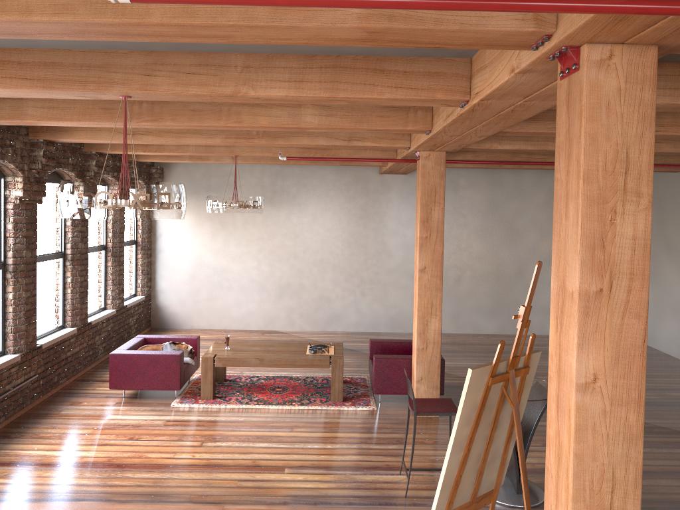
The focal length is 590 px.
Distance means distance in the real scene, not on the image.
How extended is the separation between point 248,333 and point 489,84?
870 cm

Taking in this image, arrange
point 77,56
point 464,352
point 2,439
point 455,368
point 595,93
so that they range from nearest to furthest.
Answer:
point 595,93 → point 77,56 → point 2,439 → point 455,368 → point 464,352

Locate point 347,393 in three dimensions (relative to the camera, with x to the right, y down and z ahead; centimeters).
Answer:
(10, 214, 760)

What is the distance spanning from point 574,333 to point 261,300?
31.0ft

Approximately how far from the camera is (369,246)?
11.4m

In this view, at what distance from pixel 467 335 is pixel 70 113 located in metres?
8.45

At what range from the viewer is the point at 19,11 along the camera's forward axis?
230cm

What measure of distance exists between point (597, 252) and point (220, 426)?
5.13 m

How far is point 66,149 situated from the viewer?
7.62 metres

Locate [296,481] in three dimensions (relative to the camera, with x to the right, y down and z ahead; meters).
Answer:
(-0.38, 2.23, 5.17)

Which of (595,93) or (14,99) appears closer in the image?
(595,93)

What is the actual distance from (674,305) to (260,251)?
741cm

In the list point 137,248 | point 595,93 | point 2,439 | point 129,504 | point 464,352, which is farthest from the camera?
point 137,248

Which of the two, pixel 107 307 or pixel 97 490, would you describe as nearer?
pixel 97 490

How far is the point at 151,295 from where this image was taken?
37.5 ft

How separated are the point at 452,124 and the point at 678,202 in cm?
719

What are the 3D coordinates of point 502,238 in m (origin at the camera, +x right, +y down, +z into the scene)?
(3.17, 0.21, 11.47)

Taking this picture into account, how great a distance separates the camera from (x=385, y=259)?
37.6 ft

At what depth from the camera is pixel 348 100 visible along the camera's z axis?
3901 millimetres

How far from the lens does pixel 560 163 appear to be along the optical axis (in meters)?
2.56

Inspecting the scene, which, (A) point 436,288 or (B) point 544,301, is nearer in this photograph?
(A) point 436,288

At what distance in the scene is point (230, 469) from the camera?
539 cm

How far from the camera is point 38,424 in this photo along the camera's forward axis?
20.9 ft
